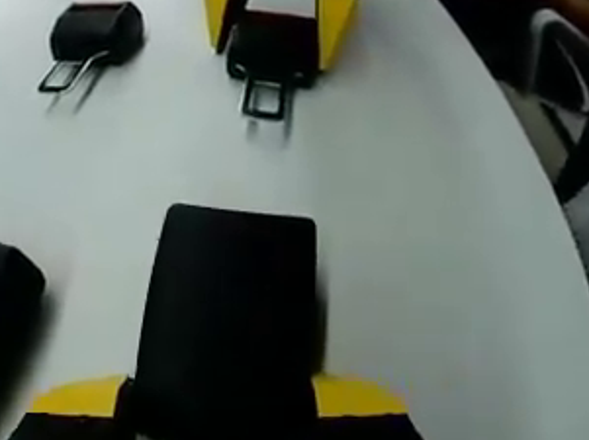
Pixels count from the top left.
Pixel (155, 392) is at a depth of 9.3 centimeters.
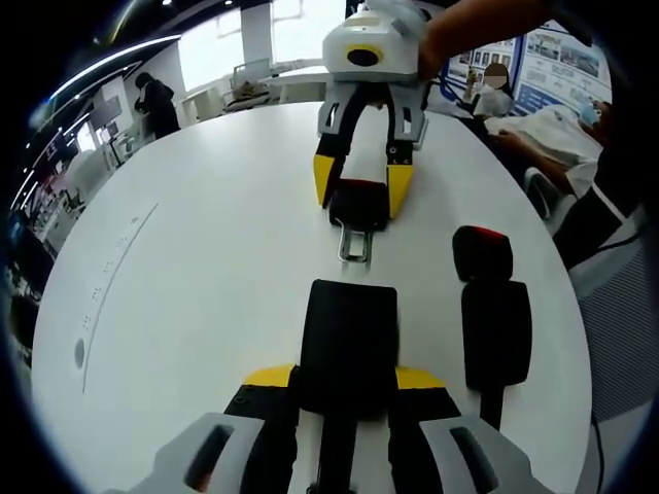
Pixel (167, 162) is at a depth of 32.8 centimeters.
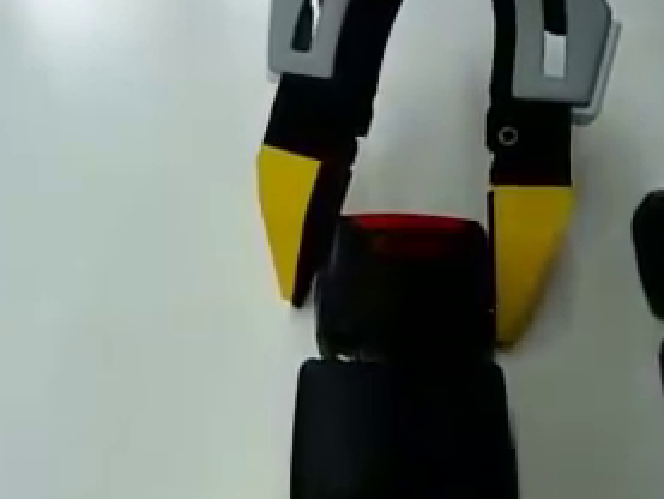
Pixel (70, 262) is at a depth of 19.4 centimeters.
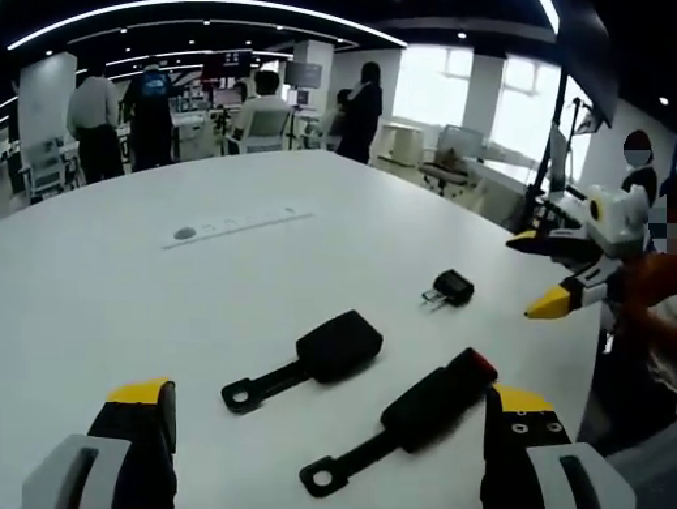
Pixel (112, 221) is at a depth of 42.5 centimeters.
